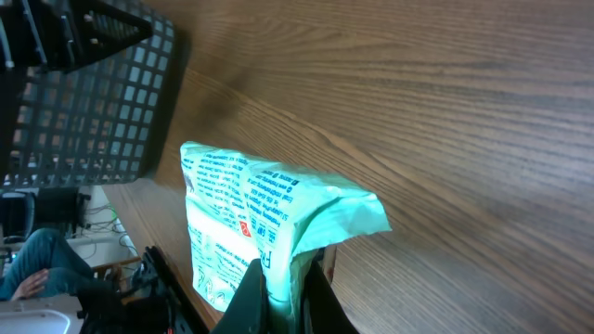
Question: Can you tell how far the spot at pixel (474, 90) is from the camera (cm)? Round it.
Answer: 27 centimeters

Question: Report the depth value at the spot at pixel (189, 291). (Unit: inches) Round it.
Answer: 21 inches

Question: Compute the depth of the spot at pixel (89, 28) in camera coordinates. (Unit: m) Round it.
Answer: 0.30 meters

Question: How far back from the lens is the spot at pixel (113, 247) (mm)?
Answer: 3283 millimeters

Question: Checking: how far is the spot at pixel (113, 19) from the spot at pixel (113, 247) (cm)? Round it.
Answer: 362 centimeters

